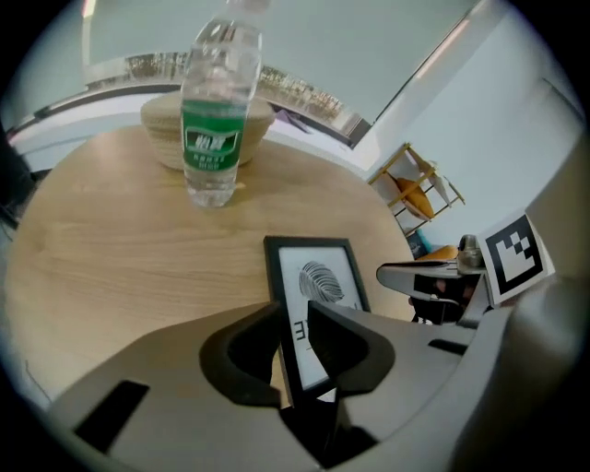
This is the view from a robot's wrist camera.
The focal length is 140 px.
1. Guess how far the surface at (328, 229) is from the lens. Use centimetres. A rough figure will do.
26
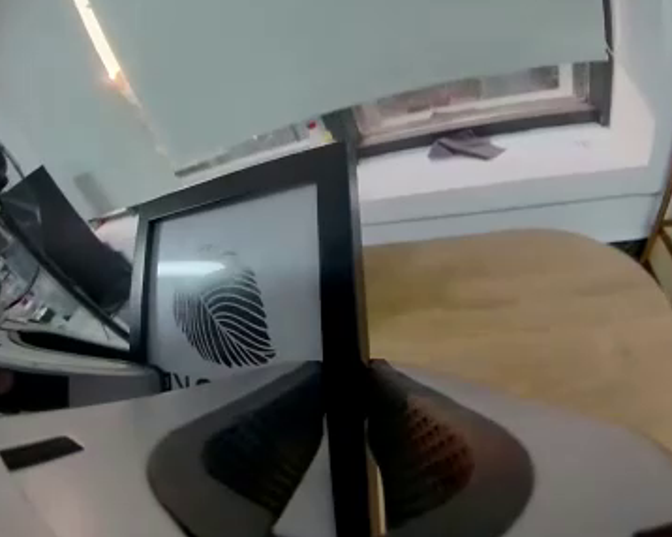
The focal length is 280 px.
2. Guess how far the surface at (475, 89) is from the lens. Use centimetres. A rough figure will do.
104
